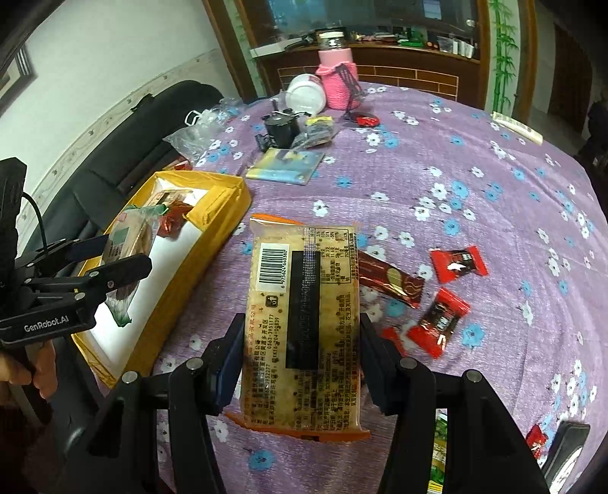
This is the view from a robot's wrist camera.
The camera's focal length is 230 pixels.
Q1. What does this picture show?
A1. It shows black grippers working over a purple flowered tablecloth scattered with wrapped snacks, next to a yellow box.

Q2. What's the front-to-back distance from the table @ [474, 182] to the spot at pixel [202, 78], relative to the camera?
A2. 89.4 cm.

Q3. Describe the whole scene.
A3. A table covered with a purple floral cloth holds packaged snacks, small red-wrapped items and a yellow box with a white interior, with a pink container and other clutter toward the back. Black gripper jaws reach in from the bottom around a clear package with a barcode, and another black gripper is at the left near the box. Behind the table are a black chair, a pale wall and a dark wooden structure with a brick pattern.

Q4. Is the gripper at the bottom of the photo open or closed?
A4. The gripper is open, with its jaws apart on either side of a packaged item.

